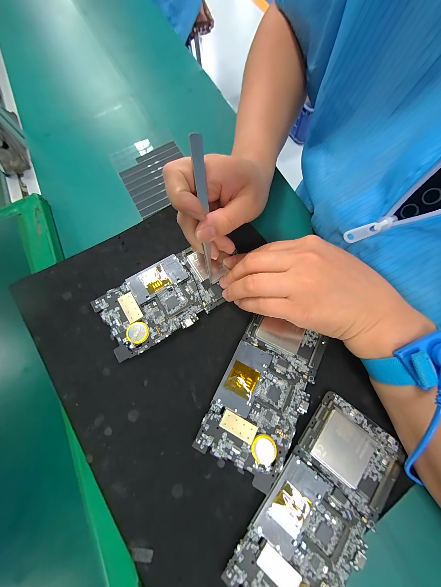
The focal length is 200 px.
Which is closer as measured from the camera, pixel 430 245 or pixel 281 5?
pixel 430 245

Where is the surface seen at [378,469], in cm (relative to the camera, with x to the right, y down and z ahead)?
(12.7, 14.2, 16.5)

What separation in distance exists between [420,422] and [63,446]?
807 mm

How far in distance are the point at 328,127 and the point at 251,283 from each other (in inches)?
7.50

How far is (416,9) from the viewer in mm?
132

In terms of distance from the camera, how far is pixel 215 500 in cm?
16.3

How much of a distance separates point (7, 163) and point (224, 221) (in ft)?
1.114

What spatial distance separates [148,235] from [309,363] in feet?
0.721

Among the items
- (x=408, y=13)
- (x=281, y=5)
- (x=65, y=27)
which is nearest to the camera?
(x=408, y=13)

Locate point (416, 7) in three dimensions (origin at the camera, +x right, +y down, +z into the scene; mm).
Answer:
(127, -184, 132)

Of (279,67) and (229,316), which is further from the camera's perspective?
(279,67)

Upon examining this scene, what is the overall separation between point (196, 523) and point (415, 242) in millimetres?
269

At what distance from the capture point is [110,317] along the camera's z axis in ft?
0.657

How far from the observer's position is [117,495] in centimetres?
16.0

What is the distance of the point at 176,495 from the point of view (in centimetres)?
16.5

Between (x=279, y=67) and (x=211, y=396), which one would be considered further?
(x=279, y=67)

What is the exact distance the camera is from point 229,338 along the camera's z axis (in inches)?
8.03

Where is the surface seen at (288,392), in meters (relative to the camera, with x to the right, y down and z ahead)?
(0.060, 0.087, 0.181)

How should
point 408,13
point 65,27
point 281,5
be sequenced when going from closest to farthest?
point 408,13 → point 281,5 → point 65,27

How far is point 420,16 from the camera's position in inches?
5.16

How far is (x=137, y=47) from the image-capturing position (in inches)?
13.94

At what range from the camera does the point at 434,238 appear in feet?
0.463

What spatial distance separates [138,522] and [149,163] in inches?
15.01
